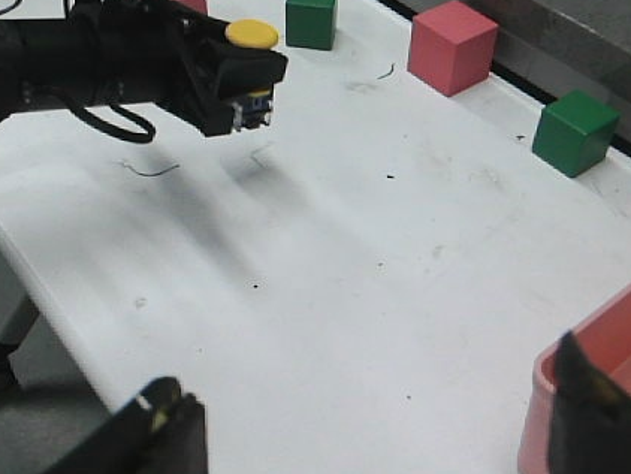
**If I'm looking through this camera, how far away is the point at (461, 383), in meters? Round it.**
Depth: 0.49 meters.

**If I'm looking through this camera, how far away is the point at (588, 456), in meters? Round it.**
Depth: 0.10 meters.

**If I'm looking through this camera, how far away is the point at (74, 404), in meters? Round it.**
Depth: 1.31 meters.

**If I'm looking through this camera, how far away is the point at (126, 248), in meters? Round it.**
Depth: 0.56 meters.

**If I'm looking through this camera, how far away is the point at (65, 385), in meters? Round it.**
Depth: 1.34 meters.

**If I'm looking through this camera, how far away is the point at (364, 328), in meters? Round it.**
Depth: 0.52 meters.

